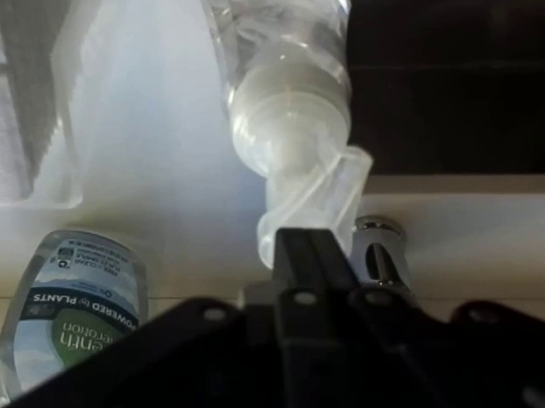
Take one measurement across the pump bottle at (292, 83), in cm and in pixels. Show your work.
Physical size: about 4.4 cm
Endpoints: (225, 100), (347, 71)
Apparent size = sqrt((347 - 225)^2 + (100 - 71)^2) = 125 px
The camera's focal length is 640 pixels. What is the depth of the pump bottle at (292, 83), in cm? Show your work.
Distance = focal length * physical size / apparent size = 640 * 4.4 / 125 = 22.5 cm
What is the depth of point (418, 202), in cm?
41.1
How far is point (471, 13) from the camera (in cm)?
50.4
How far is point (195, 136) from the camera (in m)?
0.380
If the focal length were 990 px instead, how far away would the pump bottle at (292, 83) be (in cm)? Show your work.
Distance = focal length * physical size / apparent size = 990 * 4.4 / 125 = 34.8 cm
